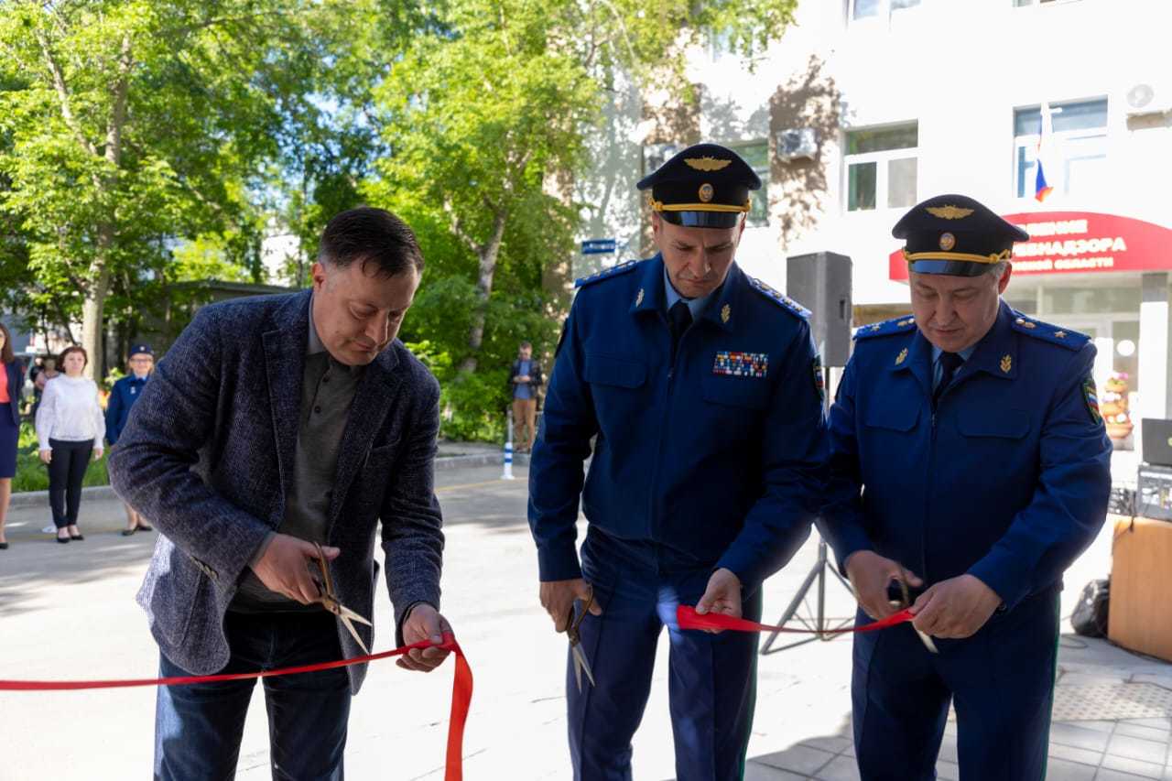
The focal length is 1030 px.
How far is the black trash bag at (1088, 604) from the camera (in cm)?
617.6
